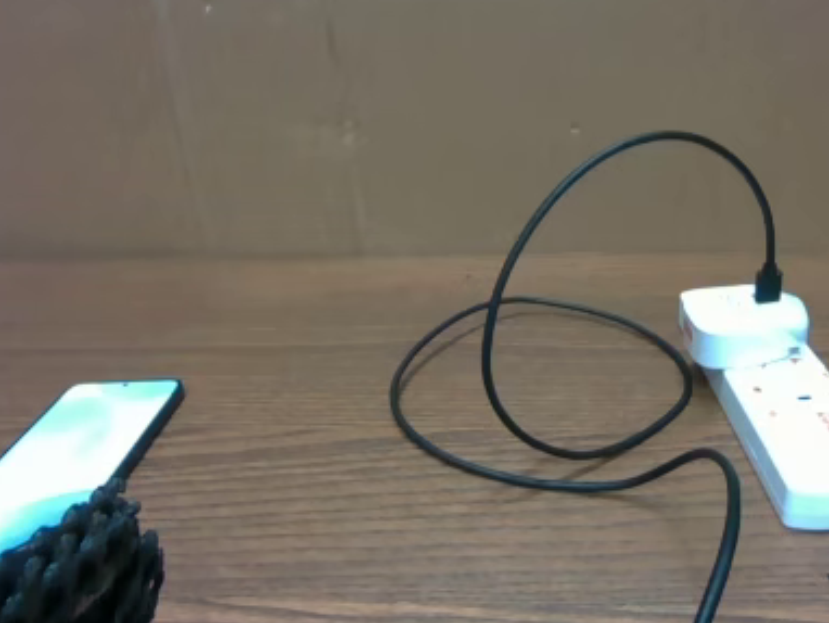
Operator: Moving forward 12 centimeters along where it's aimed, does the hand stay short of the phone? Reply YES or NO.
Robot: YES
Operator: Please report the left/right offset of the phone from the gripper. Report lengths in centimeters.
Robot: left 24.5
